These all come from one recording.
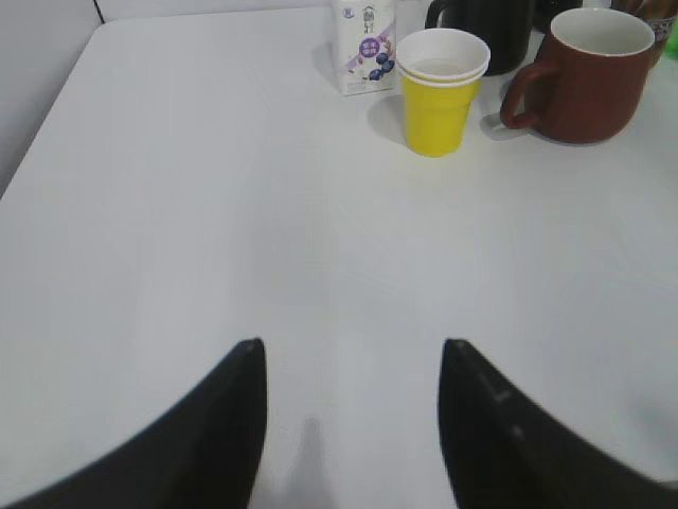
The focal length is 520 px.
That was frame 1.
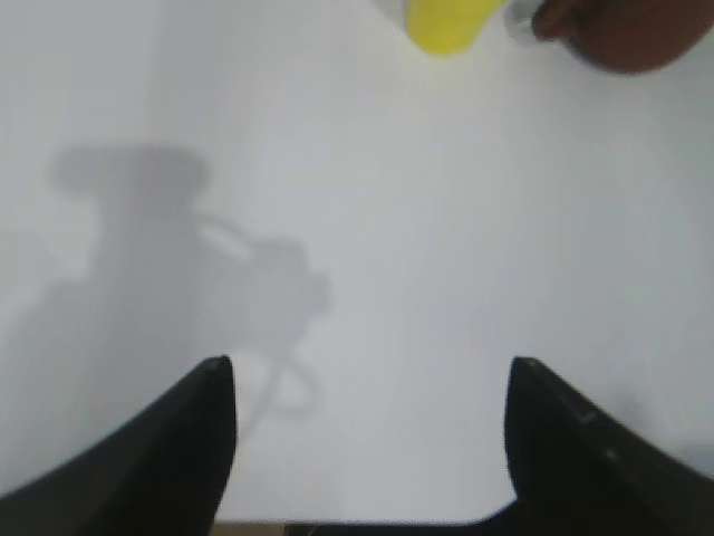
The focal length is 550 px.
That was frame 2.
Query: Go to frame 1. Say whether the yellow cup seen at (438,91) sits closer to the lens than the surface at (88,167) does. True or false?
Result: True.
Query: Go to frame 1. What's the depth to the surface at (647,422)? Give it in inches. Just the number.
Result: 11.2
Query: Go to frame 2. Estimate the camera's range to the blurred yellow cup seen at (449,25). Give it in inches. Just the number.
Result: 13.2
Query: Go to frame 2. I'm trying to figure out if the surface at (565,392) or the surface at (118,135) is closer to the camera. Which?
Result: surface at (565,392)
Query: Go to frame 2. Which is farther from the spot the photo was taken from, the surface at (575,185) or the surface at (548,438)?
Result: surface at (575,185)
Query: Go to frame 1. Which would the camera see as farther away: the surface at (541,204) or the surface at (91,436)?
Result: surface at (541,204)
